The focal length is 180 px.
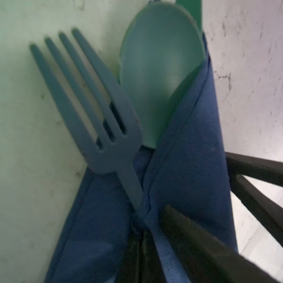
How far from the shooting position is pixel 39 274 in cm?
7.6

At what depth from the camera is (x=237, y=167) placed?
0.351ft

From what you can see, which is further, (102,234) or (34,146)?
(102,234)

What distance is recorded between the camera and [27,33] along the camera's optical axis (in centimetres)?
5.6

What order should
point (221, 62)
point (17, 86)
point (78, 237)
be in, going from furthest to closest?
point (221, 62)
point (78, 237)
point (17, 86)

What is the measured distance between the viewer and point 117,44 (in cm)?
7.2

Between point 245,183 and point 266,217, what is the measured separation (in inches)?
0.83

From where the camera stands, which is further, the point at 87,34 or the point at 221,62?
the point at 221,62

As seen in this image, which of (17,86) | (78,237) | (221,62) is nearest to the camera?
(17,86)

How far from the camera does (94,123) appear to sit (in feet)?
0.211

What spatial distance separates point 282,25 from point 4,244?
199mm

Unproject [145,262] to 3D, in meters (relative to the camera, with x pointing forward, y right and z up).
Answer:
(0.073, 0.002, -0.044)

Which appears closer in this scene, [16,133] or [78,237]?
[16,133]

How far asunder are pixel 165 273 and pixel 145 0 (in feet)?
0.435

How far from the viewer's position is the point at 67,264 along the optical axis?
0.081m

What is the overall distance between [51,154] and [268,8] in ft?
0.501

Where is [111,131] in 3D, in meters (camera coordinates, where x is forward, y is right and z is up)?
(0.069, -0.011, 0.003)

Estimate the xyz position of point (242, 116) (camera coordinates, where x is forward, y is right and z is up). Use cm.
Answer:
(12.8, 7.0, 1.7)

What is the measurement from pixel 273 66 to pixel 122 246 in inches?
6.06

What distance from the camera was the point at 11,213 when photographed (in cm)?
6.6

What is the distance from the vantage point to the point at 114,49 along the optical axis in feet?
0.236

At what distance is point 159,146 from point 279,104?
13.0 centimetres

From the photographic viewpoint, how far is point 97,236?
0.085m
